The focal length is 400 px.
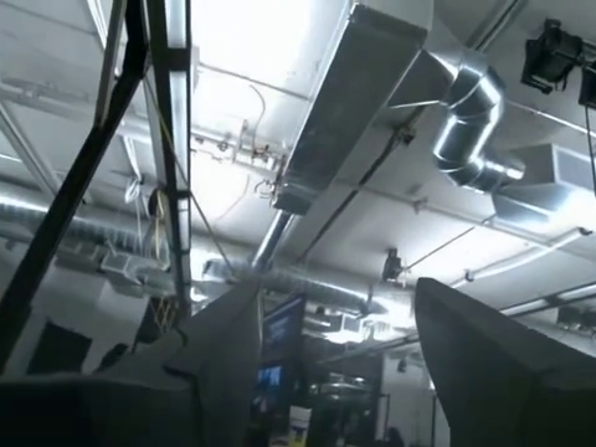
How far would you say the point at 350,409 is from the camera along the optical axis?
4995mm

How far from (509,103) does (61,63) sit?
2713 millimetres

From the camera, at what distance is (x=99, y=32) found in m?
2.158

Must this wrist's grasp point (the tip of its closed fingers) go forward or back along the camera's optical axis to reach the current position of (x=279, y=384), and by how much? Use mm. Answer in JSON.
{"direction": "forward", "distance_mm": 1082}

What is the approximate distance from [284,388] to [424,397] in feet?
15.061

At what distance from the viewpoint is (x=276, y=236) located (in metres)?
4.060

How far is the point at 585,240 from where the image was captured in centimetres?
346.1

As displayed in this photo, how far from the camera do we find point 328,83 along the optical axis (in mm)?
1990

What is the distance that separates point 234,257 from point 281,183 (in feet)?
5.992

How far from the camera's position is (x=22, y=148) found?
3301mm

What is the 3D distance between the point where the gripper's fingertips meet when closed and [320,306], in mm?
4892

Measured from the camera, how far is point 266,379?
128.6 centimetres

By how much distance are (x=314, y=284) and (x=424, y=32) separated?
11.449 feet

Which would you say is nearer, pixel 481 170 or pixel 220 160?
pixel 481 170

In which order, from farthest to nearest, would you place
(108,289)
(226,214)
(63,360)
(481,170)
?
(108,289) > (63,360) > (226,214) > (481,170)

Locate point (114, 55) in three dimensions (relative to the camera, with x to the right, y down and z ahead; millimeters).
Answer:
(-361, -332, 798)

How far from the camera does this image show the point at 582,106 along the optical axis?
2325 mm

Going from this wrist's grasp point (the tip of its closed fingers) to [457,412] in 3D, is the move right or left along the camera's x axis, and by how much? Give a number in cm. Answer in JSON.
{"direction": "right", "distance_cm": 2.1}

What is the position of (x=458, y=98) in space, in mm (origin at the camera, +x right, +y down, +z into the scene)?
(867, -672, 2152)

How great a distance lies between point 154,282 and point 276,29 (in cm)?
340.8

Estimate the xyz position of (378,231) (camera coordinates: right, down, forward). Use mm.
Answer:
(795, 80, 3986)

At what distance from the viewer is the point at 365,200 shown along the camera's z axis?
356.4 cm

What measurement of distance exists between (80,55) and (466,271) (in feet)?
13.106

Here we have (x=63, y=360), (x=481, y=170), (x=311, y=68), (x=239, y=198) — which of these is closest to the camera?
(x=311, y=68)

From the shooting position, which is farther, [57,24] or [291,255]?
[291,255]

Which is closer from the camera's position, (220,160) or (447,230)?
(220,160)

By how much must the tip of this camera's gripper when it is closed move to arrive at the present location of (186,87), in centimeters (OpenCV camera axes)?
(-48.4, -59.7, 161.4)
